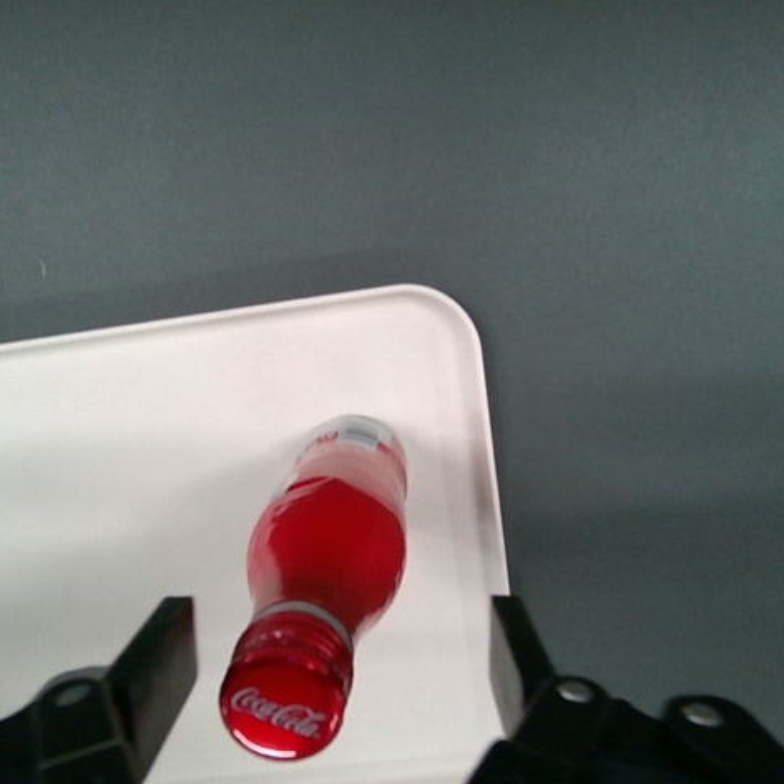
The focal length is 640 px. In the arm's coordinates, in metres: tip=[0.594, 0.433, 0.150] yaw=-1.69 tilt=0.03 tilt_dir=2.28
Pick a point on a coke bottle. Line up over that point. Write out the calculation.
Coke bottle: at (326, 563)
Going straight down, the gripper lands at: (334, 619)
Offset right in the picture ≈ -0.004 m
Offset up in the picture ≈ 0.006 m
Picture right, in the arm's axes = (cos(yaw), sin(yaw)) = (cos(-1.69), sin(-1.69)) = (-0.119, -0.993)
Picture up, in the arm's axes = (-sin(yaw), cos(yaw)) = (0.993, -0.119)
Move = offset right * picture right + offset up * picture up = -0.004 * (-0.119, -0.993) + 0.006 * (0.993, -0.119) = (0.006, 0.003) m
Goal = tip + move = (0.594, 0.433) + (0.006, 0.003) = (0.600, 0.436) m
Length of the move = sqrt(0.006^2 + 0.003^2) = 0.007 m
Lined up before moving (within 0.02 m)? 0.007 < 0.02, so yes
